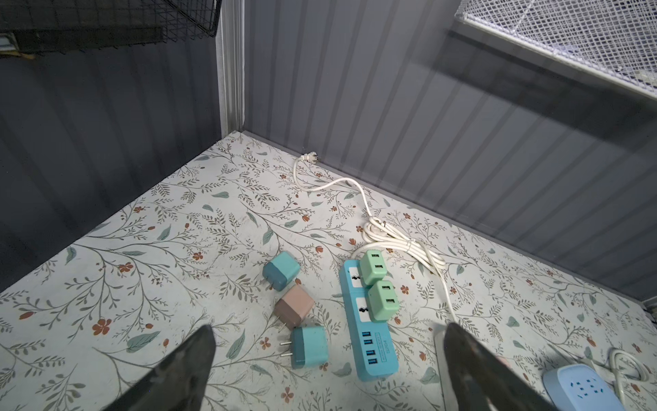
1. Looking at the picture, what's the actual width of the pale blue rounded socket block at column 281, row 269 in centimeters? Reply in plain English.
Probably around 5.0 cm.
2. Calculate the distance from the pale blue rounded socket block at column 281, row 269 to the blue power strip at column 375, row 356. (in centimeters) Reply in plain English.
Looks like 17.3 cm.
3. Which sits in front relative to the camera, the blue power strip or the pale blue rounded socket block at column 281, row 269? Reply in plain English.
Pretty sure it's the blue power strip.
